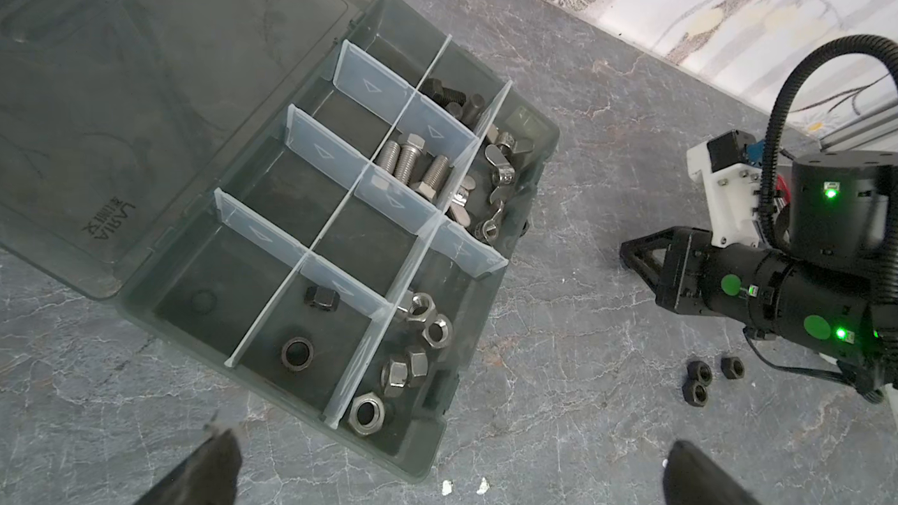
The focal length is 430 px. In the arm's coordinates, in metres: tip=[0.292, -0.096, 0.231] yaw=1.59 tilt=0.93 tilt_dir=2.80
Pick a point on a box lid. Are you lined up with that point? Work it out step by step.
Box lid: pixel (59, 99)
Spot straight below the gripper: (311, 424)
Gap right in the picture ~ -0.174 m
Gap up in the picture ~ 0.185 m
Picture right, in the arm's axes = (cos(yaw), sin(yaw)) = (cos(1.59), sin(1.59)) = (-0.019, 1.000)
Picture up, in the arm's axes = (-sin(yaw), cos(yaw)) = (-1.000, -0.019)
Move = gap right * picture right + gap up * picture up = -0.174 * (-0.019, 1.000) + 0.185 * (-1.000, -0.019) = (-0.182, -0.178) m
Target = tip + move = (0.292, -0.096) + (-0.182, -0.178) = (0.110, -0.274) m
Length of the move = sqrt((-0.182)**2 + (-0.178)**2) = 0.255 m
Lined up (within 0.02 m)? 0.255 >= 0.02, so no
